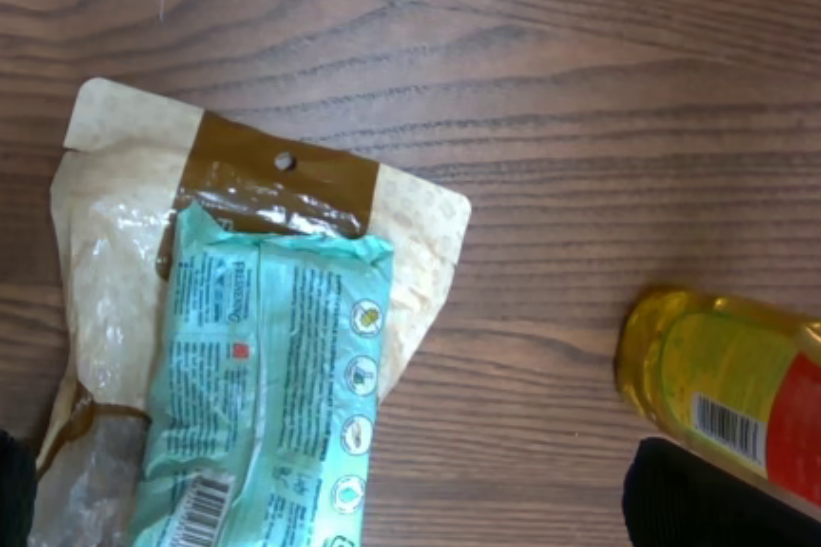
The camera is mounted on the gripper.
To get to the bottle in this view, which way must the teal packet slide, left or right? Answer: right
Which vertical direction in the frame gets the teal packet over to the bottle? Answer: down
After the gripper moves 64 mm in its pointing direction, are the fingertips short of the point level with the bottle? Reply YES or NO. Answer: YES
